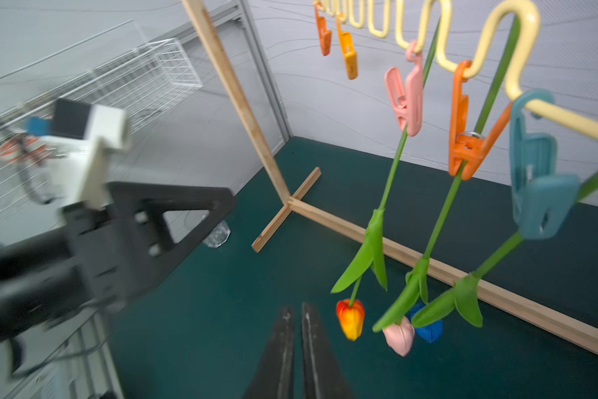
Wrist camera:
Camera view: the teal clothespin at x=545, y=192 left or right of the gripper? right
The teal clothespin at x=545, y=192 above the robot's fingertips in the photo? yes
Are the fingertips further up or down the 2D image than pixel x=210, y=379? up
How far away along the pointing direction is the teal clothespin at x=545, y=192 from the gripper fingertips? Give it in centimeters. 3.7
